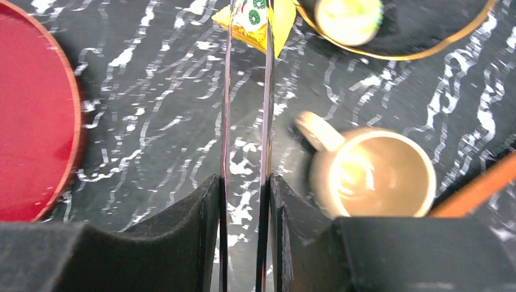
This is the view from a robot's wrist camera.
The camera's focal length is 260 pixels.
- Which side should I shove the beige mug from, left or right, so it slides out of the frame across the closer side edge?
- Left
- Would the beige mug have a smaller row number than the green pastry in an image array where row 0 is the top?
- No
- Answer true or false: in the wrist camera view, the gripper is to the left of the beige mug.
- True
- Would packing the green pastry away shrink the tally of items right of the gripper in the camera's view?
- Yes
